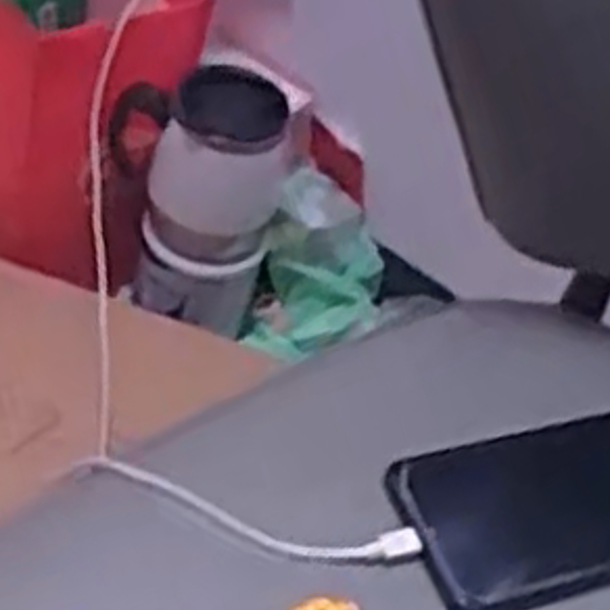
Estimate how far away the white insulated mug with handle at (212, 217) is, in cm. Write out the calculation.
Opposite edges: (207, 61), (208, 332)
Real size ≈ 21.1 cm
Apparent size = sqrt((208 - 207)^2 + (332 - 61)^2) = 271 px
Focal length ≈ 1430 px
Distance from the camera = focal length * real size / apparent size = 1430 * 21.1 / 271 = 111.3 cm
